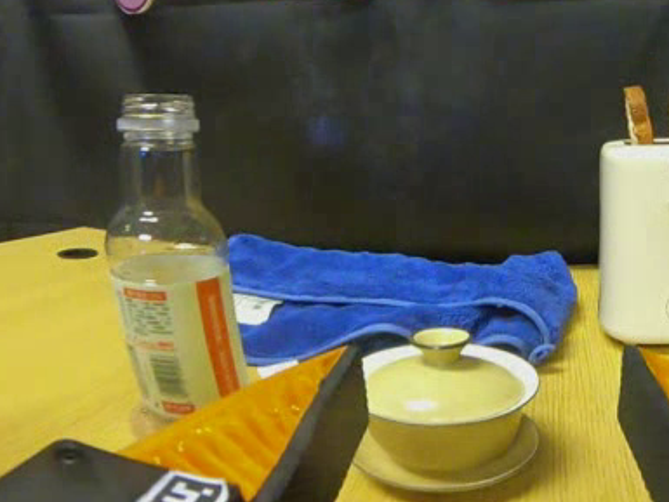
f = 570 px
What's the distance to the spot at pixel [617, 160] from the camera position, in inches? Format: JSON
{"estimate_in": 13.5}
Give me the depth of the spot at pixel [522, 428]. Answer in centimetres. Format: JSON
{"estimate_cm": 27.6}
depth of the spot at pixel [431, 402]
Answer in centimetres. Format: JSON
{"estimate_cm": 23.8}
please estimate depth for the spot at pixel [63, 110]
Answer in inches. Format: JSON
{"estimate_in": 31.9}
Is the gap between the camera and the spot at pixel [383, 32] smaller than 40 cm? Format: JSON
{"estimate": false}
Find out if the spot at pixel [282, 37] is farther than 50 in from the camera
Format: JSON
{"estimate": false}
